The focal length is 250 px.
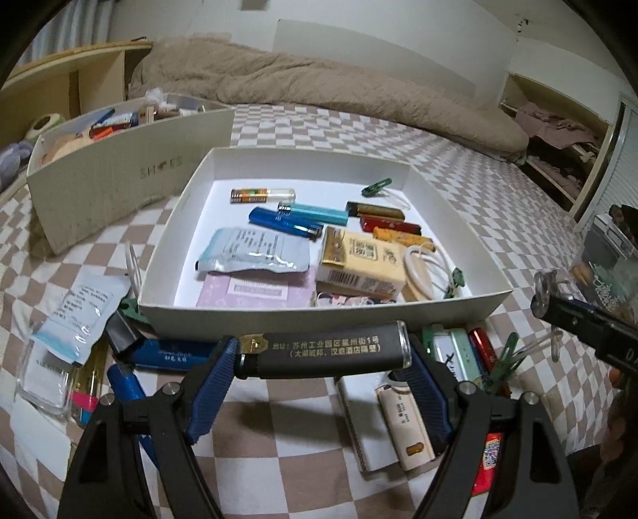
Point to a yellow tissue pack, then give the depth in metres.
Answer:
(359, 260), 0.199 metres

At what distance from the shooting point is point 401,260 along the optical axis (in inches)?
8.64

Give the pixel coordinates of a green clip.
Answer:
(507, 359)

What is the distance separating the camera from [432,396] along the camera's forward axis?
0.072 m

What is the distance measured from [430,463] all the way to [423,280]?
161 millimetres

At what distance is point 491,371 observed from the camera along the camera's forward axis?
168 mm

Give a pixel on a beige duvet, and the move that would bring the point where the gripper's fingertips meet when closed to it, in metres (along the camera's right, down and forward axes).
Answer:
(319, 88), offset (0.011, -0.720, 0.589)

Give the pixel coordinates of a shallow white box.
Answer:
(319,315)

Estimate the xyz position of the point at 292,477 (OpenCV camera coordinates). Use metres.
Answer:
(-0.015, 0.120, 0.106)

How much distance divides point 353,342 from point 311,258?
0.137 metres

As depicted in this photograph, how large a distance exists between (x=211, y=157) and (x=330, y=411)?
32.9 cm

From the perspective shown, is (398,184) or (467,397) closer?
(467,397)

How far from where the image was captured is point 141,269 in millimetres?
188

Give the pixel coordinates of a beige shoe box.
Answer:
(120, 188)

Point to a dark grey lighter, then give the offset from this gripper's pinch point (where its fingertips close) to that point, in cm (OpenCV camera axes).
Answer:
[331, 351], offset (0.7, -0.2, -3.1)

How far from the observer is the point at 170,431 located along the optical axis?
0.165ft

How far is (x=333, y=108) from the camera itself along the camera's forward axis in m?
0.756

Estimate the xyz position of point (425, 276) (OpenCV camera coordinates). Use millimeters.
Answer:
(105, 3, 220)

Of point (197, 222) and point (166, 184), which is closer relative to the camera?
point (197, 222)

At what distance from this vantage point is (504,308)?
233 mm

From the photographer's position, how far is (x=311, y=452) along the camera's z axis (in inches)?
4.75

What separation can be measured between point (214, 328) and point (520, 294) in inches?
14.65

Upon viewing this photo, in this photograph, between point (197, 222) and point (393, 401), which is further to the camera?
point (197, 222)
